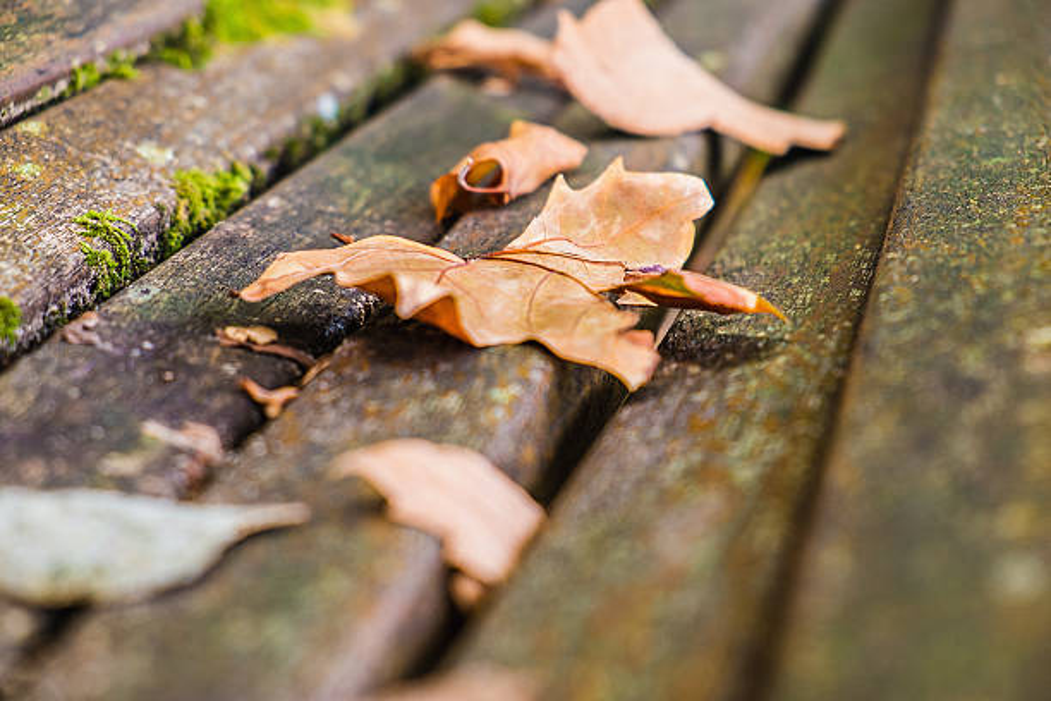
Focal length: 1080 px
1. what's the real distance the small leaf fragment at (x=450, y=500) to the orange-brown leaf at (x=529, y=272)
6.6 cm
